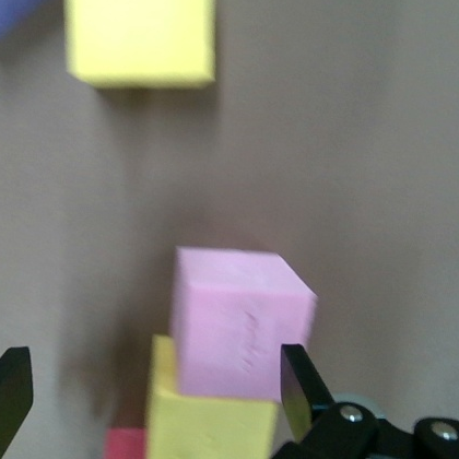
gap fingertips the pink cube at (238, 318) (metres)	0.043
